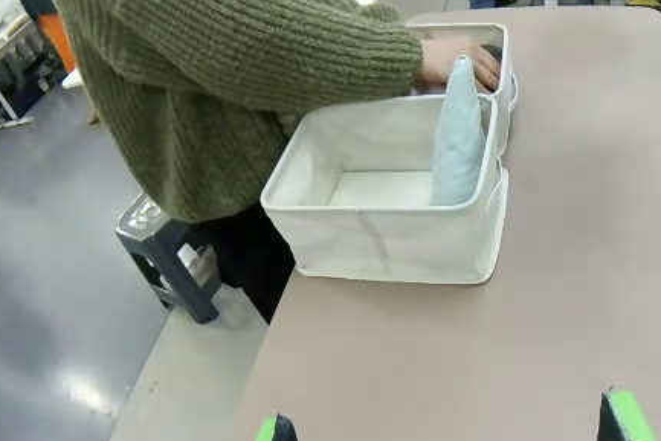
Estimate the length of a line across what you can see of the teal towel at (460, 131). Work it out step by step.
Actual span ≈ 5.8 cm
Opposite edges: (438, 130), (483, 133)
Apparent span = sqrt((483 - 438)^2 + (133 - 130)^2) = 45 px
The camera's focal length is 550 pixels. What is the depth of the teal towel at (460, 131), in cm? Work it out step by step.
Distance = focal length * actual span / apparent span = 550 * 5.8 / 45 = 70.9 cm
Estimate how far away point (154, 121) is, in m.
0.734
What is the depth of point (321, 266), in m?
0.747
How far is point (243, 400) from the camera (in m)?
0.667
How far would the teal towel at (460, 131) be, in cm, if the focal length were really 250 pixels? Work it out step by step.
Distance = focal length * actual span / apparent span = 250 * 5.8 / 45 = 32.2 cm
